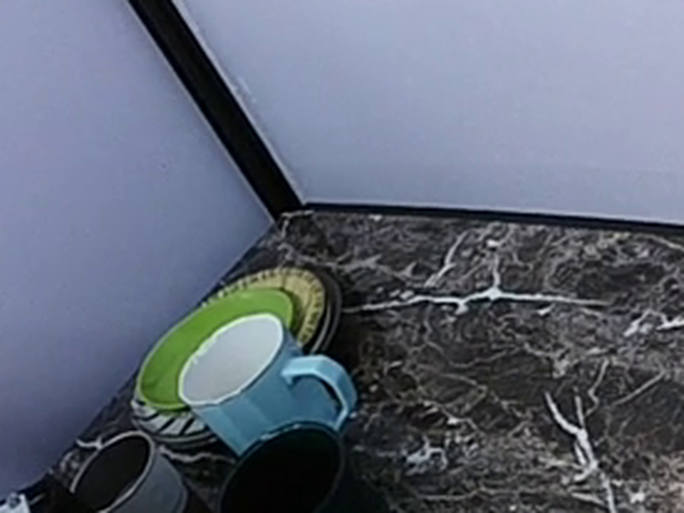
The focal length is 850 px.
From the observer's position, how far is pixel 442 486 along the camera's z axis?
52.9cm

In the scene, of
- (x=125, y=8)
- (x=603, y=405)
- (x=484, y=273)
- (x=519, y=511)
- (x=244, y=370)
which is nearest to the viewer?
(x=519, y=511)

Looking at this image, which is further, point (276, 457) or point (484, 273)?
point (484, 273)

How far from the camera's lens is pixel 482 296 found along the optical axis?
66.7cm

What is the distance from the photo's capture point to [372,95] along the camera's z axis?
2.578 feet

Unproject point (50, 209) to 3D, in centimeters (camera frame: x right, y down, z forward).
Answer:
(-29.6, -5.2, 83.3)

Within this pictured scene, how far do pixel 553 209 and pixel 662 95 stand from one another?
182 millimetres

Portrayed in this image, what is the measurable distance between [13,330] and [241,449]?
375mm

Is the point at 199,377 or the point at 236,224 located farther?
the point at 236,224

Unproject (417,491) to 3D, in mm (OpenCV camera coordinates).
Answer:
(49, 153, 535)

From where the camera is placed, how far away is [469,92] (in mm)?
699

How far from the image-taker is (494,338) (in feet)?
2.034

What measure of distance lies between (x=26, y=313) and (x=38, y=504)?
1.568 ft

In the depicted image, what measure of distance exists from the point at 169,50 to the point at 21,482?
0.483 m

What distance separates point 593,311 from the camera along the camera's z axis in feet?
1.933

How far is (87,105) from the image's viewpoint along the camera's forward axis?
854 mm

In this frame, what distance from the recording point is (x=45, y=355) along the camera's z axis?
83.7 centimetres

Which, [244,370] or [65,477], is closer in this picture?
[244,370]

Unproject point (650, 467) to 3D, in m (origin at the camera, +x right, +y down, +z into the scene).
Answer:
(0.179, 0.120, 0.459)

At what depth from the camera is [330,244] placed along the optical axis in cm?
85.0

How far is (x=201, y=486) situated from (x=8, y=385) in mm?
282

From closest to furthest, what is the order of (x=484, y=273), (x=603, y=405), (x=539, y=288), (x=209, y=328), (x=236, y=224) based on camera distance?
(x=603, y=405) → (x=539, y=288) → (x=484, y=273) → (x=209, y=328) → (x=236, y=224)

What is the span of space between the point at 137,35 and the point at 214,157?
16.6cm
